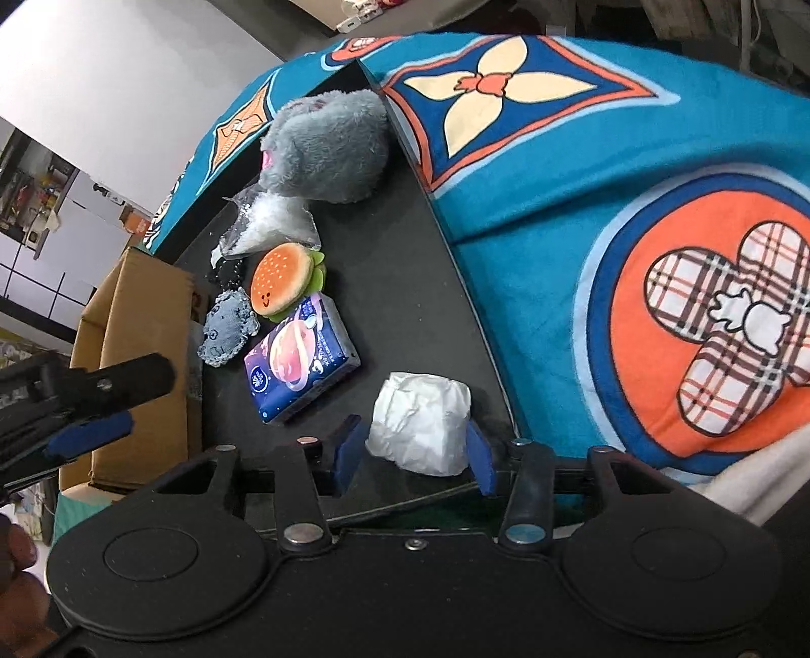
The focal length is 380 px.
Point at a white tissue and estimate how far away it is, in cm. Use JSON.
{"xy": [420, 412], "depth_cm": 13.3}
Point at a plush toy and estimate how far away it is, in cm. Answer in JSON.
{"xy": [324, 147], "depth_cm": 20.4}
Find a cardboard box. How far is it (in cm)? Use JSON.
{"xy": [139, 314], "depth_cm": 23.9}
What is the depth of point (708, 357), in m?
0.120
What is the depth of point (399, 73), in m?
0.272
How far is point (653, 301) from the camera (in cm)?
14.5
